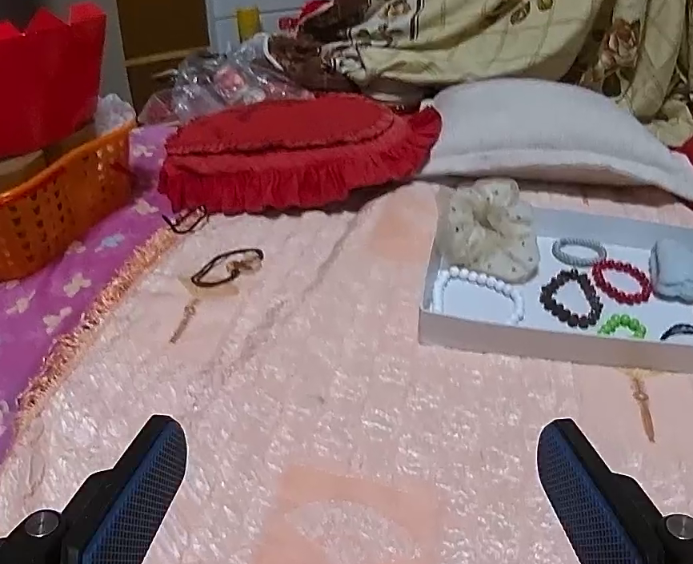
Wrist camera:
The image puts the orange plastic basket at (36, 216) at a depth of 50.2 centimetres.
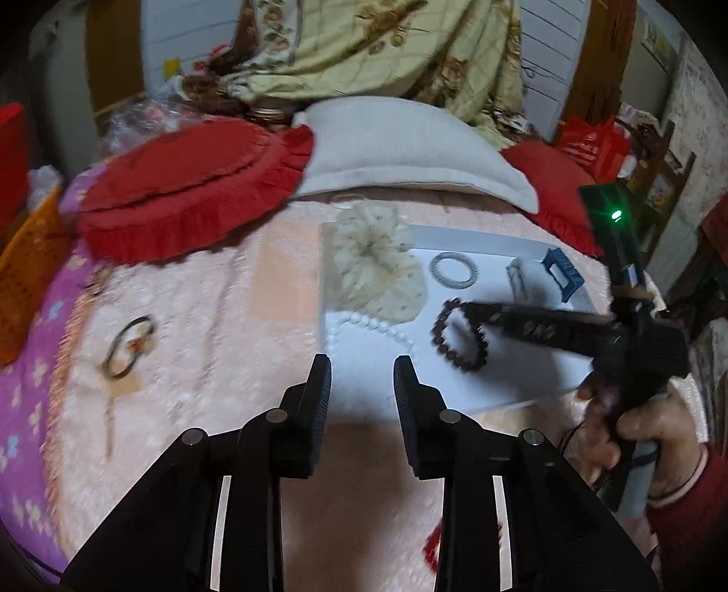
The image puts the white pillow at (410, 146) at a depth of 34.8 centimetres.
